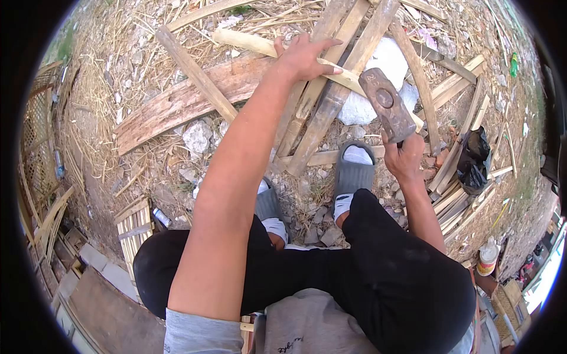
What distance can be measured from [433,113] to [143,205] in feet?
3.55

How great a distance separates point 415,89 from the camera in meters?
0.38

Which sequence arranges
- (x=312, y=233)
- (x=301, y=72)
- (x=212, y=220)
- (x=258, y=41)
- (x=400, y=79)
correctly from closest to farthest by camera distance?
(x=212, y=220)
(x=301, y=72)
(x=258, y=41)
(x=400, y=79)
(x=312, y=233)

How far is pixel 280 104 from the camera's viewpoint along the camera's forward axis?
22.8 centimetres

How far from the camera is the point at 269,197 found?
51.0 cm

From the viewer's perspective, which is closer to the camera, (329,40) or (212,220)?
(212,220)

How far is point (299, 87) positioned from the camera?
355 mm

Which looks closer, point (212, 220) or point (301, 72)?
point (212, 220)

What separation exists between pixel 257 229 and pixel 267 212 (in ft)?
0.28

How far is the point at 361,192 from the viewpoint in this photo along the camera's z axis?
1.215 feet

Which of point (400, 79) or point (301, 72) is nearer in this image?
point (301, 72)

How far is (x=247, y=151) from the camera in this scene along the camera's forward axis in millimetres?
189

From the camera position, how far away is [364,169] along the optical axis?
1.456 feet

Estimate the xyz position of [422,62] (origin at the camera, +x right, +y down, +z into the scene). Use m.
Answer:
(0.371, -0.329, 0.354)

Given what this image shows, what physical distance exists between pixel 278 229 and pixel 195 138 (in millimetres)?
345

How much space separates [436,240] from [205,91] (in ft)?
1.96

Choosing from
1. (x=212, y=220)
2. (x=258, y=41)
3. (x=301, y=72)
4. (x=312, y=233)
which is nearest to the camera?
(x=212, y=220)

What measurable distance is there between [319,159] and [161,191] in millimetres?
578

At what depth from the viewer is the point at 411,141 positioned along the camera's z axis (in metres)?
0.22

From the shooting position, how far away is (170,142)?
475 millimetres

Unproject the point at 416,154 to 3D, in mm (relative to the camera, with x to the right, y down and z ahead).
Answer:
(185, -31, 232)

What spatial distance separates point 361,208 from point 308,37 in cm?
36.4

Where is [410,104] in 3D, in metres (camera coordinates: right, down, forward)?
(0.304, -0.188, 0.385)
